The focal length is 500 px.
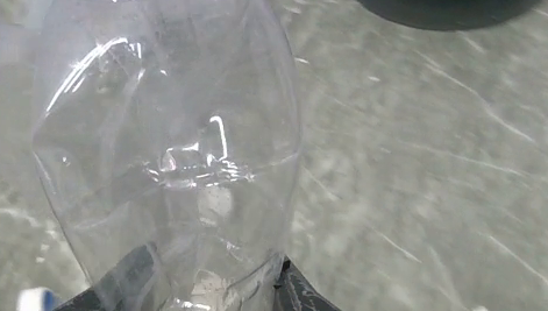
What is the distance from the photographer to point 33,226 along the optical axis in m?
0.373

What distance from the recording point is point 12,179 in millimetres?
403

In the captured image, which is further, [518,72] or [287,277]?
[518,72]

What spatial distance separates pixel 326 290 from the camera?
12.89 inches

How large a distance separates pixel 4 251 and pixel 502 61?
436mm

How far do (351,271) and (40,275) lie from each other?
222mm

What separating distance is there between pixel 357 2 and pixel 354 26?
3.7 centimetres

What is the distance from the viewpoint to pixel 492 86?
1.426ft

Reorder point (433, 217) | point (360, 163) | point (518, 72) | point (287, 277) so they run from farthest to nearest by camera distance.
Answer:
point (518, 72) → point (360, 163) → point (433, 217) → point (287, 277)

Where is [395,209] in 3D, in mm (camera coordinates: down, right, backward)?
(39, 85, -364)

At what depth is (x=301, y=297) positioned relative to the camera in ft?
0.341

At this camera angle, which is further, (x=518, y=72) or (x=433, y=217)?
(x=518, y=72)

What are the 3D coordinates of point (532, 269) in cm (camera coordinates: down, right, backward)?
(7.4, 16.5, -33.0)

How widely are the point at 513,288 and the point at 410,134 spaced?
13.9 cm

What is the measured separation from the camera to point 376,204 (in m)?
0.367

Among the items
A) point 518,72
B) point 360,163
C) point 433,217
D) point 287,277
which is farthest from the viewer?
point 518,72

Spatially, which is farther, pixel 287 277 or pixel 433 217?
pixel 433 217

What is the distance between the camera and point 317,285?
33.0 centimetres

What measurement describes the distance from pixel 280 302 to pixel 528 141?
0.350 metres

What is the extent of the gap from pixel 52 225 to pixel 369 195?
24.2cm

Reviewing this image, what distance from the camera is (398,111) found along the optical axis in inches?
16.70

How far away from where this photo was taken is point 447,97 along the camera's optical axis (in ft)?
1.413

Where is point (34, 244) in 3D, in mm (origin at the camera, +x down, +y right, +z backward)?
(67, -182, -363)
